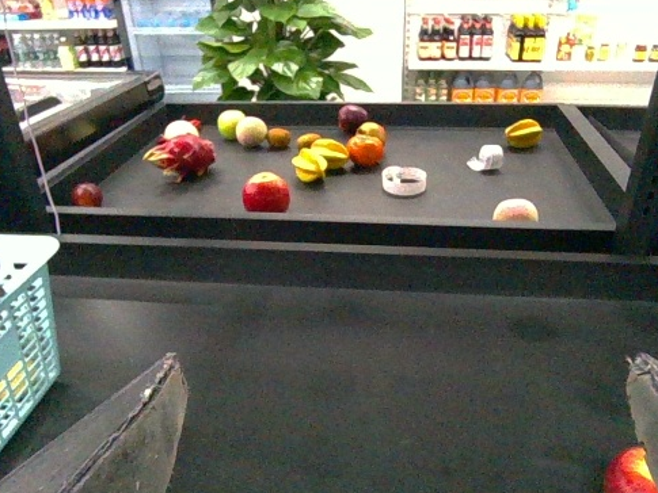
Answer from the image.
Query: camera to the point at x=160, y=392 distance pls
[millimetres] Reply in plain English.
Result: Around 88 millimeters.
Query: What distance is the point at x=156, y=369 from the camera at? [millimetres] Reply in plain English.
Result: I'd estimate 95 millimeters.
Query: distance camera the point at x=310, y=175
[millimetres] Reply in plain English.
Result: 1229 millimeters.
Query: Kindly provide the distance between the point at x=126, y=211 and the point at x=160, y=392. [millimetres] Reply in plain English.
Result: About 961 millimeters.
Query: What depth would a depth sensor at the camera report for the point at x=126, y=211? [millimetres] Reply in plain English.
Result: 985 millimeters or so.
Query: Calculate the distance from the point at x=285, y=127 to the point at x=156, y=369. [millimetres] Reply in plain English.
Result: They're about 1562 millimeters apart.
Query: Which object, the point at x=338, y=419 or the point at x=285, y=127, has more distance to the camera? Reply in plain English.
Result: The point at x=285, y=127 lies farther out.
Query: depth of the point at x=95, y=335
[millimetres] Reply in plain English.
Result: The depth is 790 millimeters.
